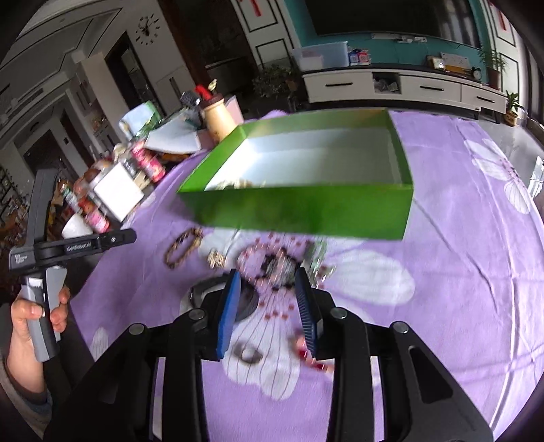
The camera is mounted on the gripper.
Query: Let me know the depth of the surface at (375, 263).
Result: 185 mm.
Query: How far back from the lens is the surface at (198, 330)?
Result: 70 mm.
Query: I'm wondering how far the surface at (245, 78) is from the surface at (375, 263).
Result: 3934 mm.
